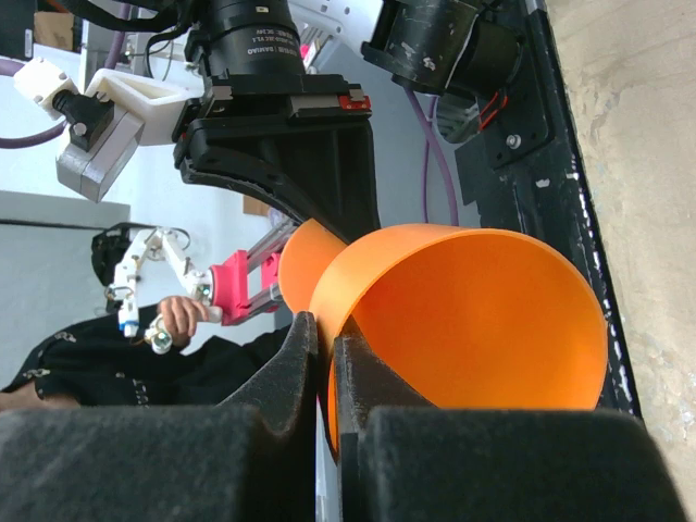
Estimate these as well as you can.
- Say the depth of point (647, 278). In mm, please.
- 348 mm
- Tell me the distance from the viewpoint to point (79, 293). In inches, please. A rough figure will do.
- 97 in
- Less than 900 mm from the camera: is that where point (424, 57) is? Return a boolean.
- True
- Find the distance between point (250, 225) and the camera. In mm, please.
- 2711 mm
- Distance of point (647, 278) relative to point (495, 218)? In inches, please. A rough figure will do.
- 6 in
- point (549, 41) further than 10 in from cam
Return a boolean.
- True
